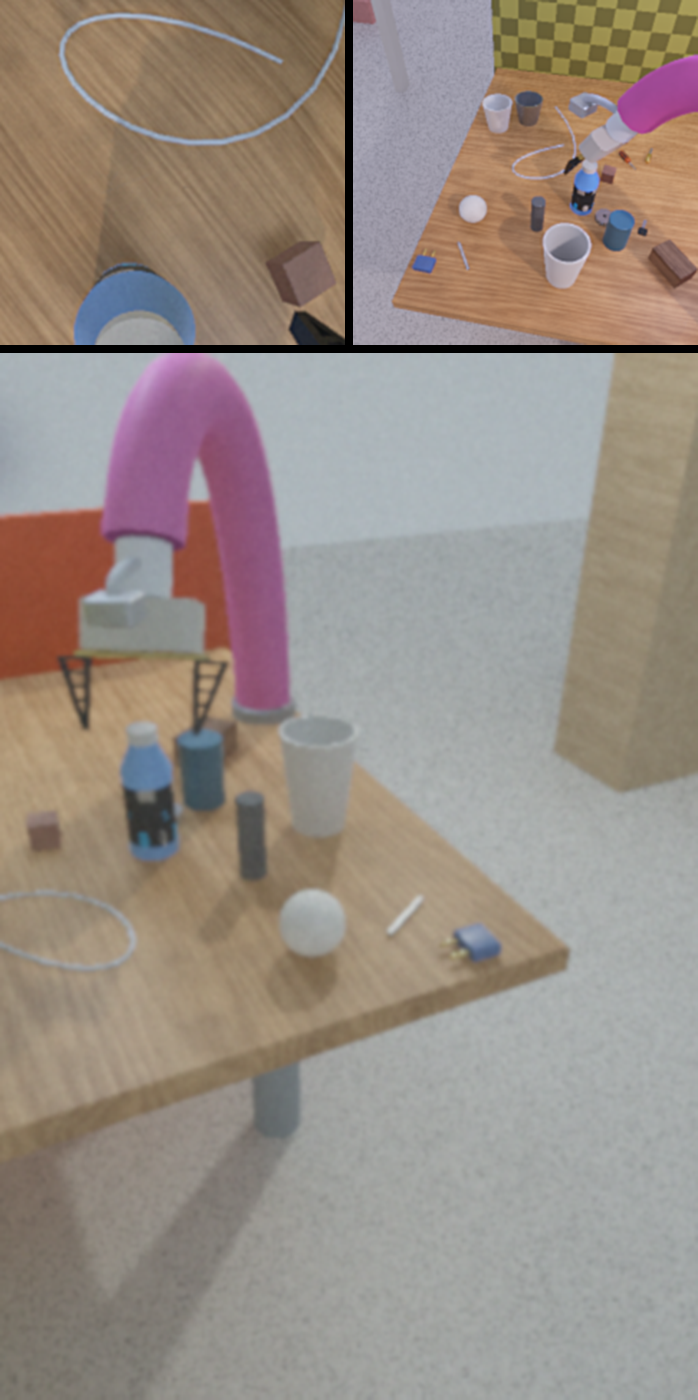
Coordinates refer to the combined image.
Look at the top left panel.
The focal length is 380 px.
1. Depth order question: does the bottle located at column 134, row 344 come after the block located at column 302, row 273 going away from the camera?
No
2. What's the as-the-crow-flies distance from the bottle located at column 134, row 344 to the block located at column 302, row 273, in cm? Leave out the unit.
15
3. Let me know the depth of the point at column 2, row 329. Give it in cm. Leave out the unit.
22
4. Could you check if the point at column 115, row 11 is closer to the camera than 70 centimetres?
Yes
